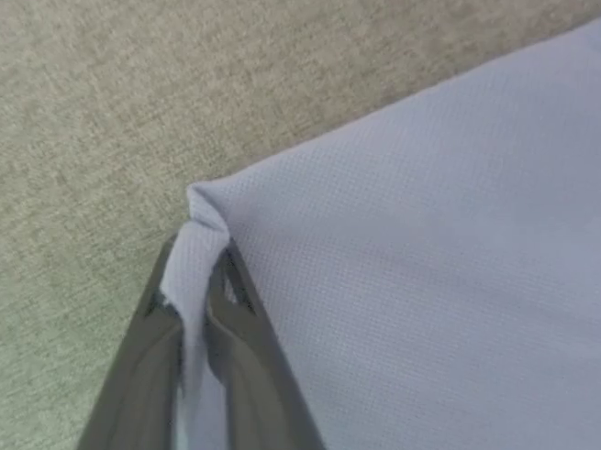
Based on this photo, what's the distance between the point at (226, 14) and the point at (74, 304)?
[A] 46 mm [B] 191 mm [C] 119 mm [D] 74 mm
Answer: D
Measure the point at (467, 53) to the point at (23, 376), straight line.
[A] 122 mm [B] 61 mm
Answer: A
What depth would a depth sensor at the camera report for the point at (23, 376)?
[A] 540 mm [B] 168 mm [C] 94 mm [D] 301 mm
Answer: C
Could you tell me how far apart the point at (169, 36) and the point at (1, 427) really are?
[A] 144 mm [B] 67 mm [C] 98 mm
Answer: C
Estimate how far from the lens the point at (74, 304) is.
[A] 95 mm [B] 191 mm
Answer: A
